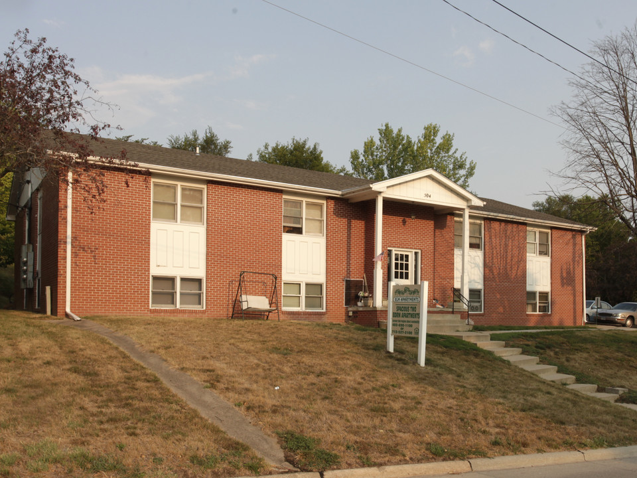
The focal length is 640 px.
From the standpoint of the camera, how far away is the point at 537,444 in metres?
9.65

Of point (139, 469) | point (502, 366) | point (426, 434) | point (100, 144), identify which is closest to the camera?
point (139, 469)

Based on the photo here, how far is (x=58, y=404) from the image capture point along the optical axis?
866cm

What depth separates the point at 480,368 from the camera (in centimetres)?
1471

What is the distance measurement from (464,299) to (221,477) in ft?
59.1

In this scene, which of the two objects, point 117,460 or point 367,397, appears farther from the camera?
point 367,397

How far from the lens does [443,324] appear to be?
21.1 metres

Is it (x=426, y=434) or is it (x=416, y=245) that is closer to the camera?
(x=426, y=434)

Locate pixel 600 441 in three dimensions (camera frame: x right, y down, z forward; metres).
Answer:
(4.49, 3.22, 10.25)

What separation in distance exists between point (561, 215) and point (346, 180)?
150 feet

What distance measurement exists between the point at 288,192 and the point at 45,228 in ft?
25.4

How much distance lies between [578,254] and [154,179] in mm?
20264

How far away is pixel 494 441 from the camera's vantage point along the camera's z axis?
31.0 feet

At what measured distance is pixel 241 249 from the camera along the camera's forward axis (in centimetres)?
2002

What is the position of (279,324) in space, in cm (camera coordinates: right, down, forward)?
(-107, 231, 1737)

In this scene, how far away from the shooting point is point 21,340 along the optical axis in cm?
1225

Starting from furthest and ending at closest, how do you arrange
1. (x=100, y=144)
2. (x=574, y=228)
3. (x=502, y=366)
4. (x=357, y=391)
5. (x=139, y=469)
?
1. (x=574, y=228)
2. (x=100, y=144)
3. (x=502, y=366)
4. (x=357, y=391)
5. (x=139, y=469)

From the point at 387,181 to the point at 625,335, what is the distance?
10.9 metres

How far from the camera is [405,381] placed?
12.3 m

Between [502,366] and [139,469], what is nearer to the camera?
[139,469]

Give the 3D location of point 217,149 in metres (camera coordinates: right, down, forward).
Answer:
(-8.90, -7.96, 56.71)

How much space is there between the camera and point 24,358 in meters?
11.0

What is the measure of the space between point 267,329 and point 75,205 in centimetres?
637
